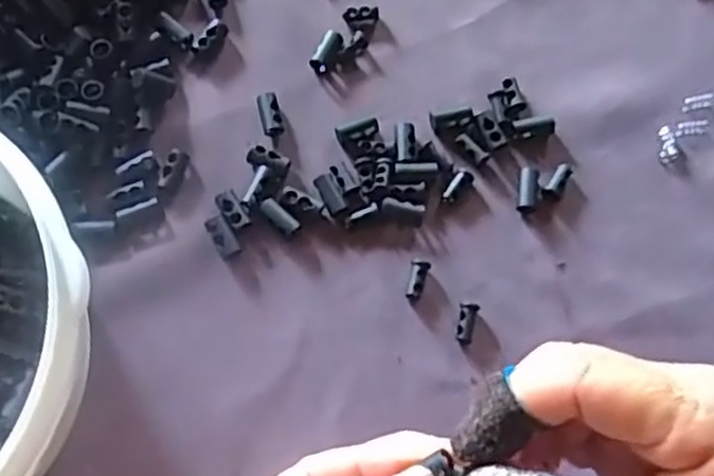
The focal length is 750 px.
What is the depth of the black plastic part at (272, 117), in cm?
33.1
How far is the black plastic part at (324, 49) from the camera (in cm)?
34.1
